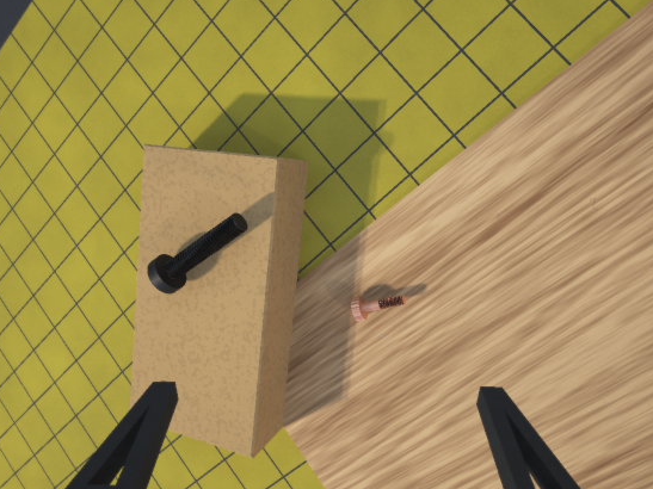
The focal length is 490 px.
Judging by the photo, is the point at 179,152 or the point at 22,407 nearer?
the point at 179,152

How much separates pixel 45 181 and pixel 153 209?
9.8 cm

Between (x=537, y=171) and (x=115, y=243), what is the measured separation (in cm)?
19.6

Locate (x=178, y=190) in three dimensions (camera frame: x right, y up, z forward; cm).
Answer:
(-5.9, 2.2, 19.3)

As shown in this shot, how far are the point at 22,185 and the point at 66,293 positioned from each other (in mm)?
64

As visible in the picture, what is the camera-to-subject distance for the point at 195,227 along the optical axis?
0.630ft

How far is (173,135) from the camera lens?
0.737ft

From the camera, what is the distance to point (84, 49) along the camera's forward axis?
0.24 metres

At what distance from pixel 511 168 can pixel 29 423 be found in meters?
0.29

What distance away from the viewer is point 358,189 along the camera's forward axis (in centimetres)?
19.6

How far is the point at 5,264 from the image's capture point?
27.3cm

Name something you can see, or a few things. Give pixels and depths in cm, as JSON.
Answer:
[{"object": "box", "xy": [221, 296], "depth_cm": 19.1}, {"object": "bolt", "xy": [373, 305], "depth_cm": 19.1}]

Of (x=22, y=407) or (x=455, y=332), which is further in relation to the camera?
(x=22, y=407)

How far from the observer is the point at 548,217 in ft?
0.56

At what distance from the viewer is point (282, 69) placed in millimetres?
202

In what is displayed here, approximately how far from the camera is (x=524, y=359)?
180 millimetres

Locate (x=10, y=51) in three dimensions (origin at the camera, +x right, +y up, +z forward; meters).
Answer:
(-0.167, 0.102, 0.255)
